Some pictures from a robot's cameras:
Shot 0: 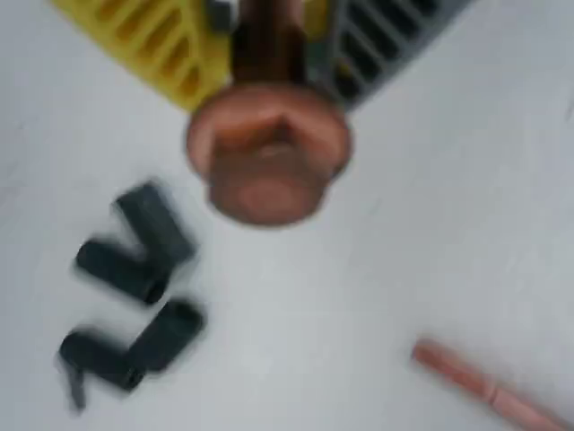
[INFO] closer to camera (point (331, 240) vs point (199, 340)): Point (199, 340).
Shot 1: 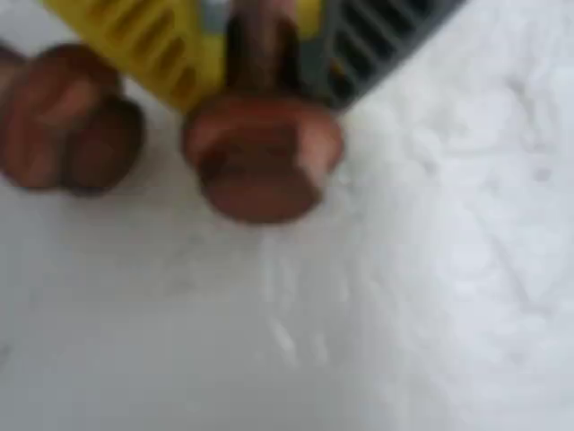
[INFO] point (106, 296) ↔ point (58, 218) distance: 3 cm.
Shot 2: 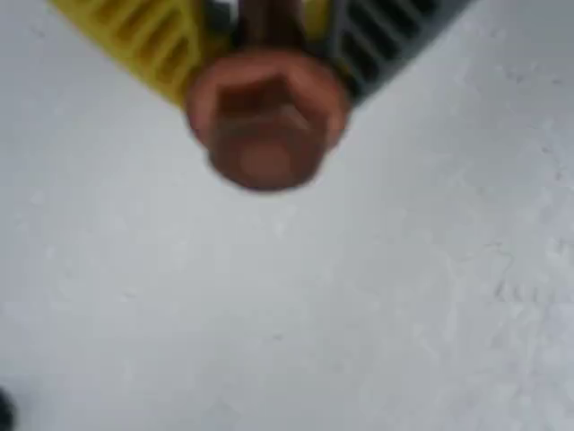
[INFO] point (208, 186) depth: 25 cm.
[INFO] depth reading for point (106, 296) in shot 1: 13 cm.
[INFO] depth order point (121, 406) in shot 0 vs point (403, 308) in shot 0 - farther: Point (403, 308) in shot 0.
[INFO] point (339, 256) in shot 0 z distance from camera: 30 cm.
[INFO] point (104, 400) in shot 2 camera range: 26 cm.
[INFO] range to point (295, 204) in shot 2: 26 cm.
